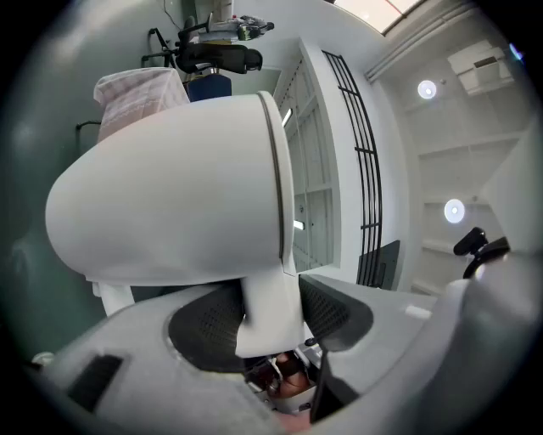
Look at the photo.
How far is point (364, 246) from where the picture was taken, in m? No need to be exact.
Estimated at 2.29 m.
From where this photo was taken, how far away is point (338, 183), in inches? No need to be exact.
That's 73 in.
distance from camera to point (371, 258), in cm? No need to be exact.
Roughly 239 cm from the viewpoint.
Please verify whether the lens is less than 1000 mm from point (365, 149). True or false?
False.
